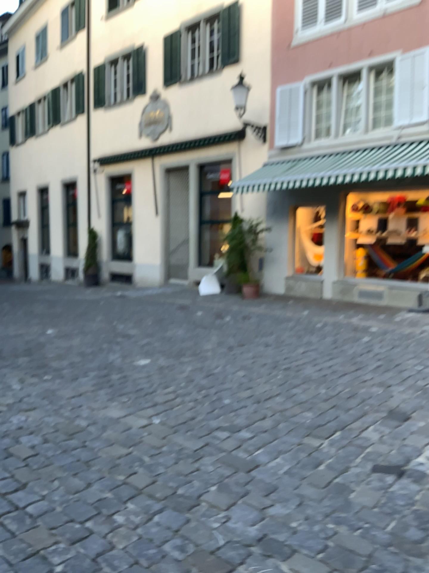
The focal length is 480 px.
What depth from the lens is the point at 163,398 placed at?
3824mm

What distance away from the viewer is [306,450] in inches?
117

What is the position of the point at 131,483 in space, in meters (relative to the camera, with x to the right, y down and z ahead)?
(-0.42, 1.05, 2.49)

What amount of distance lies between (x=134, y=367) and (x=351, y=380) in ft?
6.73

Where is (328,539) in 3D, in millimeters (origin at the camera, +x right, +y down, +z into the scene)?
(498, 1122, 2086)

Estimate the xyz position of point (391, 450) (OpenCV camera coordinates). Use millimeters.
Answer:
(1094, 1045, 2967)

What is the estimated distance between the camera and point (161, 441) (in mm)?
3023

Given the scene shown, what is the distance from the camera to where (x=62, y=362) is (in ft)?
15.5

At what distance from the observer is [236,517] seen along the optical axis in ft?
7.29

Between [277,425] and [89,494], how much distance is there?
1425 millimetres

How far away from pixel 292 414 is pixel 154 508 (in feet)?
5.08

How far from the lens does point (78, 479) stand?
8.23ft

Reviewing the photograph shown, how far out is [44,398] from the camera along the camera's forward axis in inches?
146

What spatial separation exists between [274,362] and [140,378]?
143 centimetres

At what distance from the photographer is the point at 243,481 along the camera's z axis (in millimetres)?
2555

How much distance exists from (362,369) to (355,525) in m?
2.73

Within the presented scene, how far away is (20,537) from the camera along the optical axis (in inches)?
78.5
